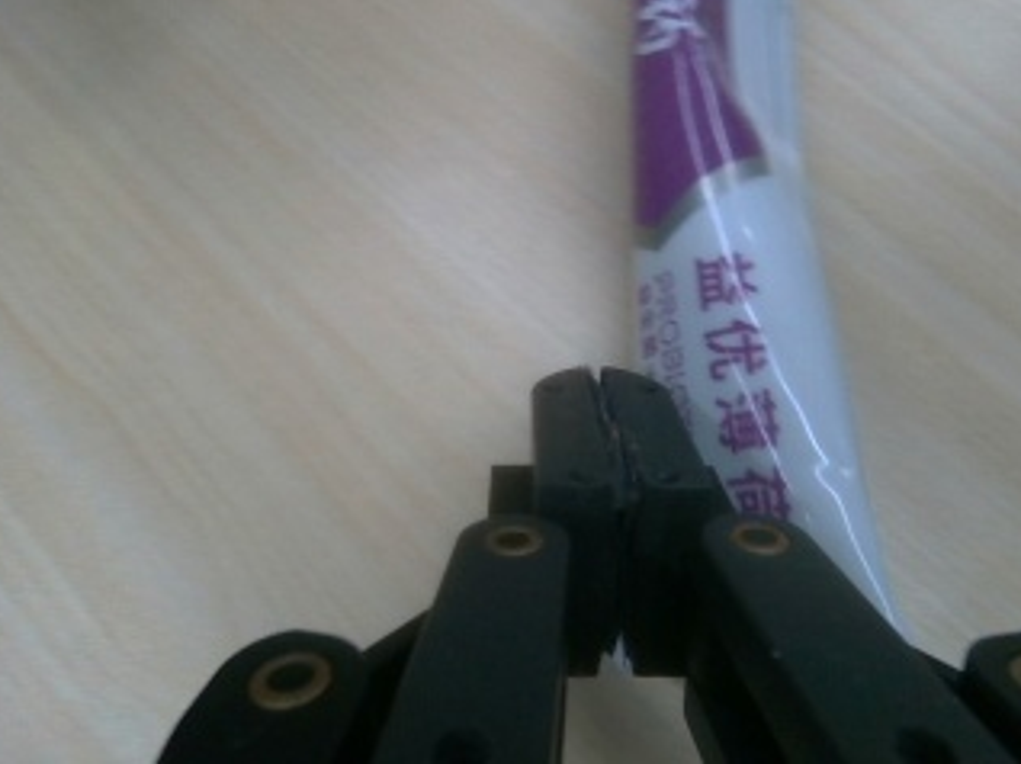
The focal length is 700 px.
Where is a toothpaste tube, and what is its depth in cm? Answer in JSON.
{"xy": [736, 345], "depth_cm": 9.4}
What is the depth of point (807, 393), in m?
0.092
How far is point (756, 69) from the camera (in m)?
0.130
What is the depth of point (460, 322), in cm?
13.3
